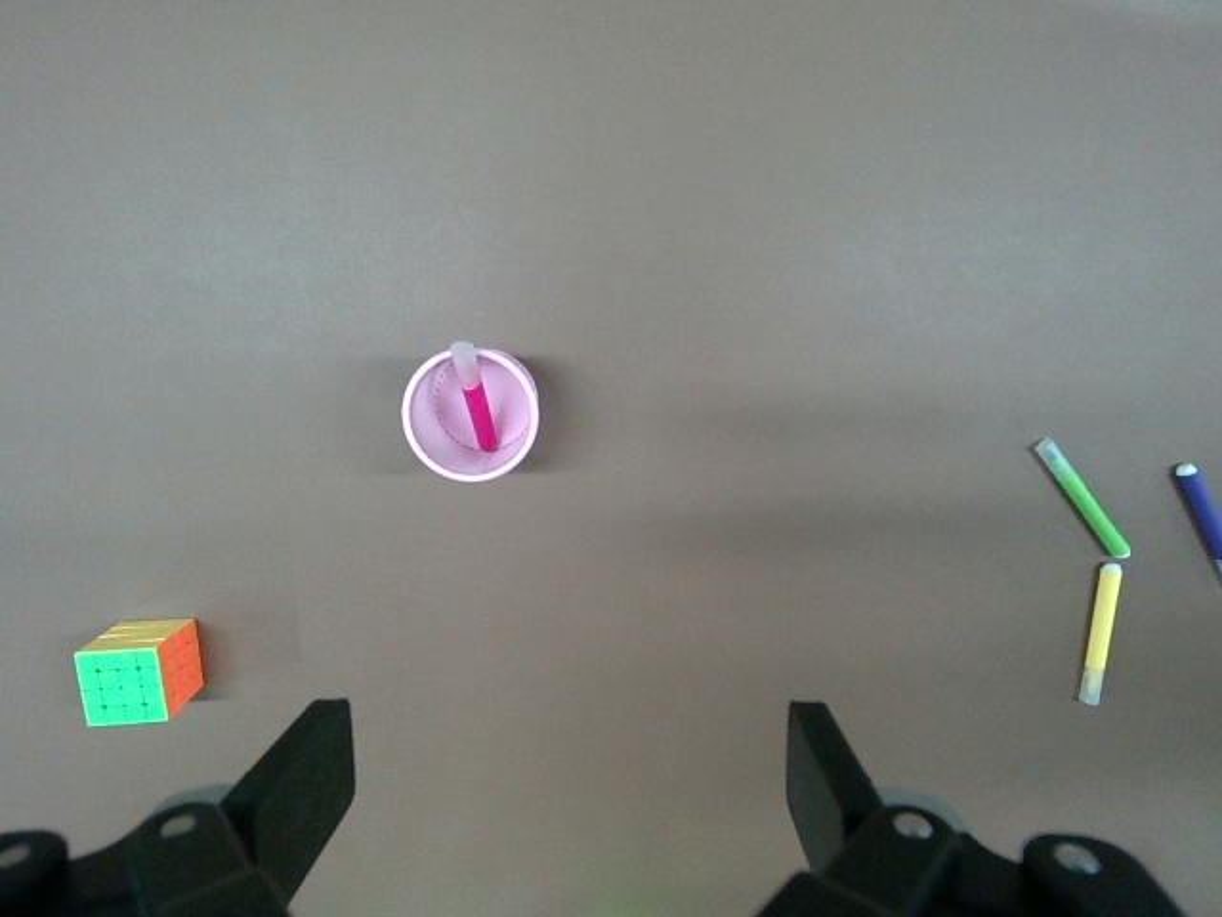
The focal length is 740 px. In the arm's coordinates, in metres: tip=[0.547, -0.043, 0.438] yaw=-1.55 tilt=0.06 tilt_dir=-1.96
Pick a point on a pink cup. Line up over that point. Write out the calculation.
Pink cup: pixel (422, 438)
Spot straight below the gripper: (576, 483)
Gap right in the image: about -0.105 m
Gap up in the image: about 0.045 m
Image right, in the arm's axes = (cos(yaw), sin(yaw)) = (cos(-1.55), sin(-1.55)) = (0.021, -1.000)
Image up, in the arm's axes = (-sin(yaw), cos(yaw)) = (1.000, 0.021)
Move = gap right * image right + gap up * image up = -0.105 * (0.021, -1.000) + 0.045 * (1.000, 0.021) = (0.043, 0.106) m
New position = tip + move = (0.547, -0.043) + (0.043, 0.106) = (0.590, 0.063) m
Length of the move = sqrt(0.043^2 + 0.106^2) = 0.114 m
Lined up already (within 0.02 m)? 0.114 >= 0.02, so no
